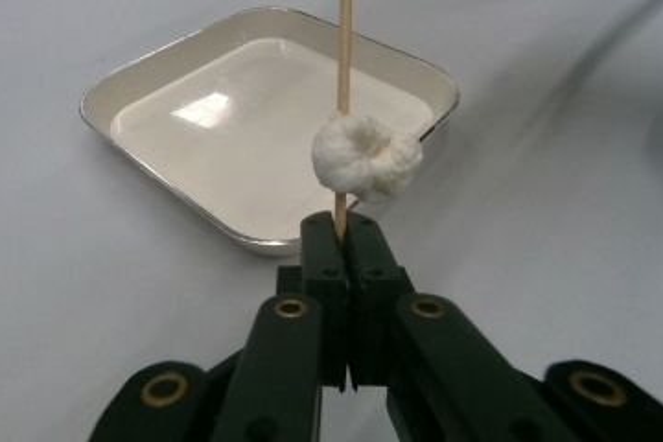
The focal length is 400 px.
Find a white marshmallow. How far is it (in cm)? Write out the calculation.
Pixel: (367, 159)
Edges: (348, 193), (379, 124)
Size in pixels = √((379 − 348)² + (193 − 124)²) = 76 px
Actual size ≈ 1.6 cm
Depth = focal length × actual size / size in pixels = 400 × 1.6 / 76 = 8.4 cm
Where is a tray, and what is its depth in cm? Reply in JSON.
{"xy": [214, 109], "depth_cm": 21.7}
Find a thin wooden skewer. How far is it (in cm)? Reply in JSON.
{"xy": [341, 231], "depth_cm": 9.8}
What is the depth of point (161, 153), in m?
0.195
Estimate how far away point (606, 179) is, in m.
0.189
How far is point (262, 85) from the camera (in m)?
0.232
